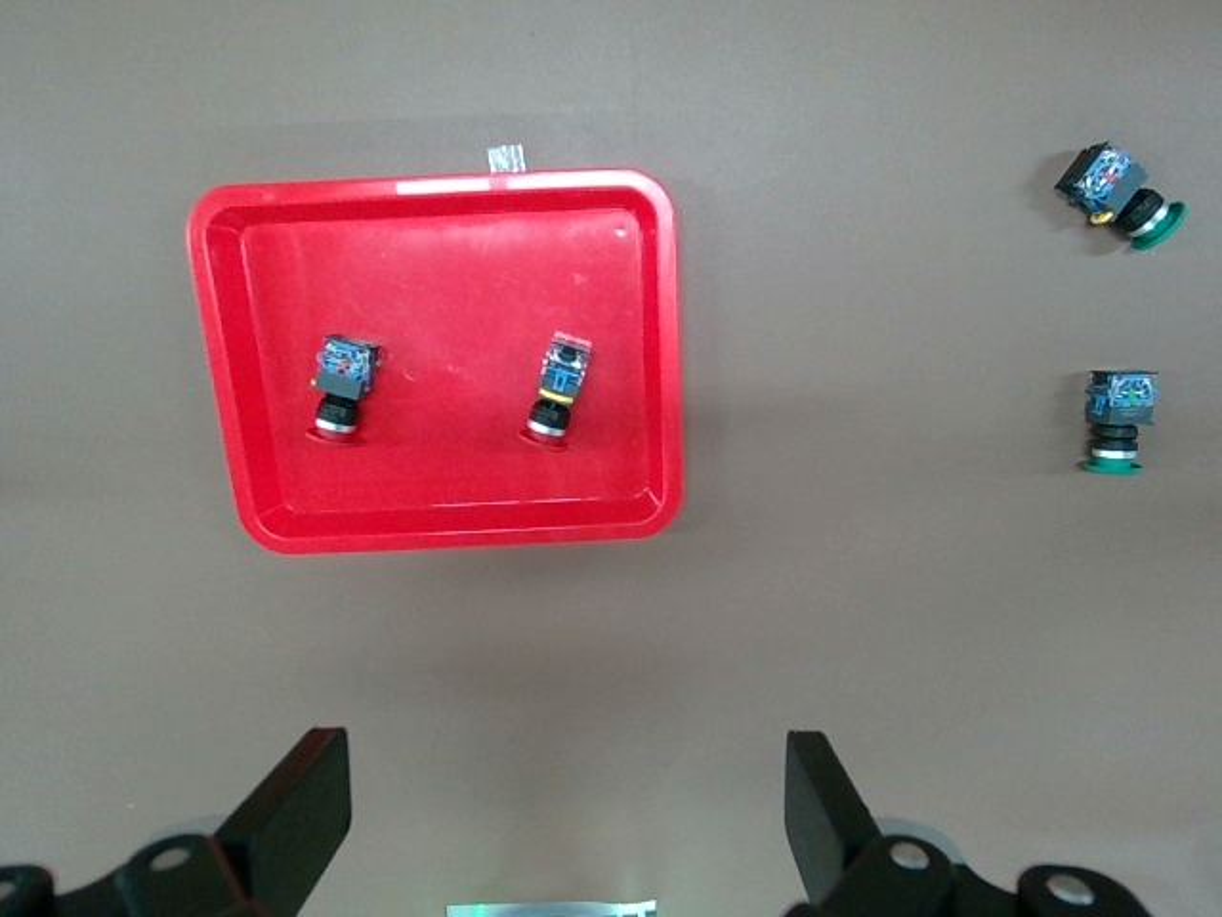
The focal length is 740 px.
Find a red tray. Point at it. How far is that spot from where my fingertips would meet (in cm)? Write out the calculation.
Where the fingertips would meet: pixel (570, 746), depth ≈ 16.4 cm
Red tray: pixel (455, 272), depth ≈ 53.2 cm
Forward = object depth - fingertip depth = 53.2 - 16.4 = 36.8 cm
Right of the fingertips ≈ -10.6 cm
Down from the fingertips ≈ -20.2 cm
Straight-line distance = √(forward² + right² + down²) = √(36.8² + (-10.6)² + (-20.2)²) = 43.3 cm
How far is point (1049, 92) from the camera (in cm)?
51.3
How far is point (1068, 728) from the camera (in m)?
0.648
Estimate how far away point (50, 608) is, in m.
0.591
